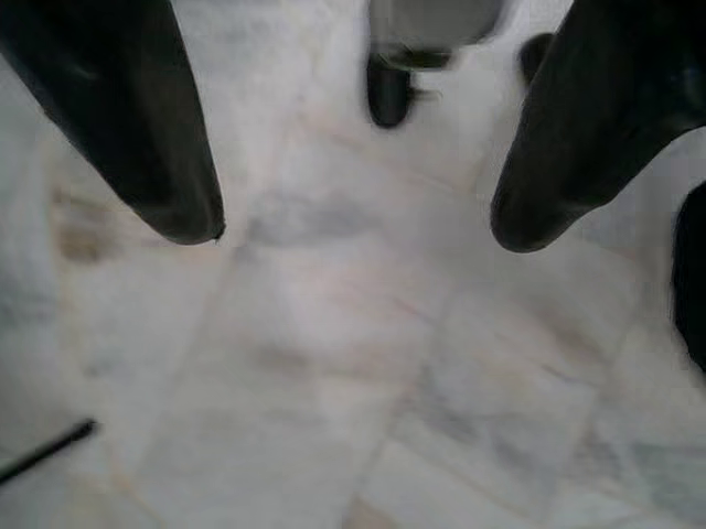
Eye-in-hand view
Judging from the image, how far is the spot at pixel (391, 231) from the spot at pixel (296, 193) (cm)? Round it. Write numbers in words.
fourteen centimetres
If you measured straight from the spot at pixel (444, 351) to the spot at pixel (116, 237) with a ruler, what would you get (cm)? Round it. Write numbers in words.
forty-nine centimetres
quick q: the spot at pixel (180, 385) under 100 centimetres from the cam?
yep
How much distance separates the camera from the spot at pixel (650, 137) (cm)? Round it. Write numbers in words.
seven centimetres
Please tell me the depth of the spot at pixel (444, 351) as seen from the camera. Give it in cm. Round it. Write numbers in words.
sixty-two centimetres
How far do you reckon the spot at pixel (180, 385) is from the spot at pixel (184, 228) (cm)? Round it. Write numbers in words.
sixty-one centimetres
